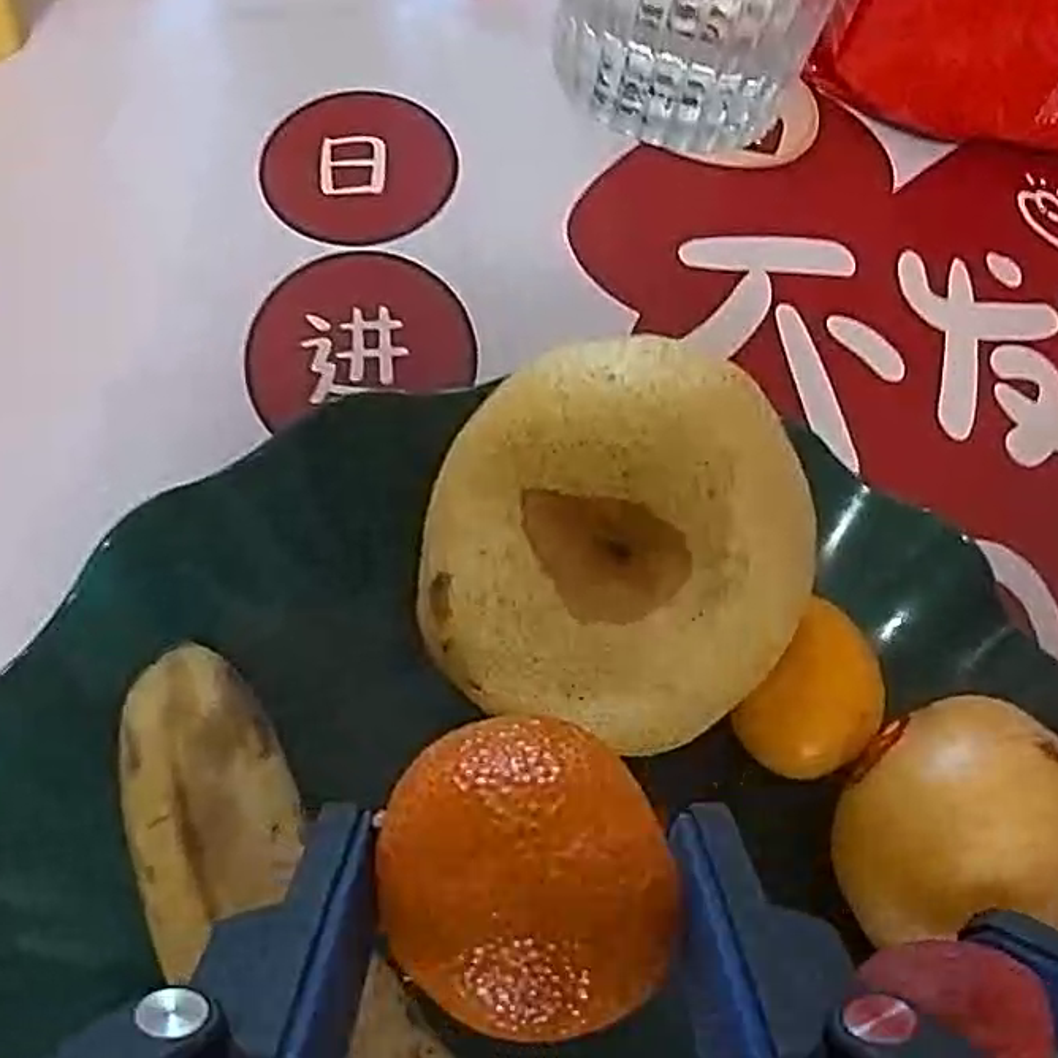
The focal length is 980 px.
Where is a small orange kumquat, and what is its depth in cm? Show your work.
Location: (814, 688)
Opposite edges: (770, 772), (864, 637)
Size in the image = sqrt((864 - 770)^2 + (772 - 637)^2) = 165 px
Actual size ≈ 3.2 cm
Distance from the camera = focal length * actual size / size in the image = 980 * 3.2 / 165 = 19.0 cm
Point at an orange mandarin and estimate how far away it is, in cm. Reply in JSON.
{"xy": [523, 878], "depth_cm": 10.2}
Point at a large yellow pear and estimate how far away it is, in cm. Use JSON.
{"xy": [618, 545], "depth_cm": 15.0}
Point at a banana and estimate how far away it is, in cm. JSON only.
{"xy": [198, 783], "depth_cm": 15.2}
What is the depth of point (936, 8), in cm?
24.4
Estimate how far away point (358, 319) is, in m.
0.233
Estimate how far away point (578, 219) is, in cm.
25.5
